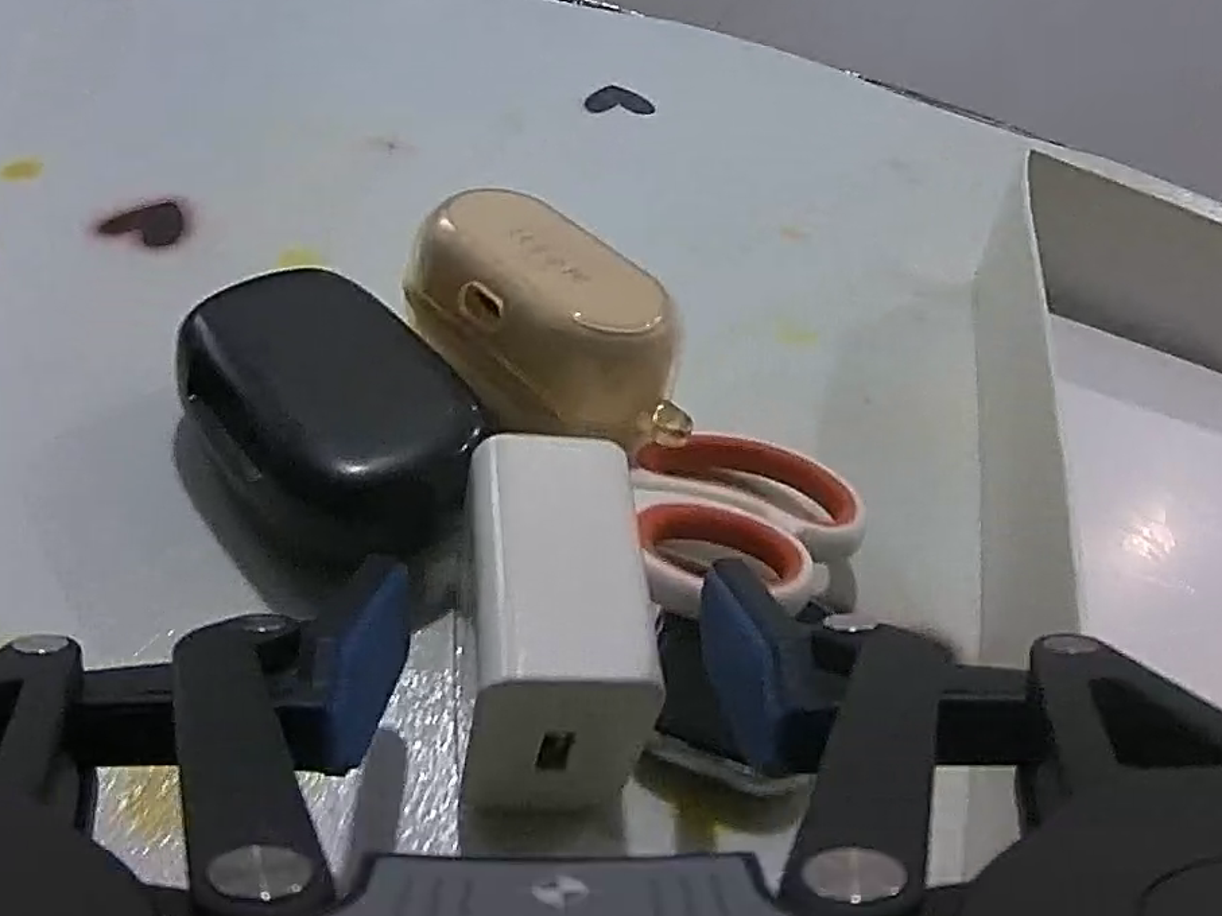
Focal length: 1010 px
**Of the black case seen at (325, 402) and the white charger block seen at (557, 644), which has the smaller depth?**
the white charger block

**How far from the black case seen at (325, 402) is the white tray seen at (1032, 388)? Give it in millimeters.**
160 mm

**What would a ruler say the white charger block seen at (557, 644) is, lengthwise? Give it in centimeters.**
6.6 cm

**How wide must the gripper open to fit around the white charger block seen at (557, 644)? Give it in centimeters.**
2.8 cm

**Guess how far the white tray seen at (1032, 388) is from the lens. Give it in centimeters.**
21.9 cm

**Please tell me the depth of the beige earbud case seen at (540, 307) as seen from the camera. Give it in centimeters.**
21.5 cm

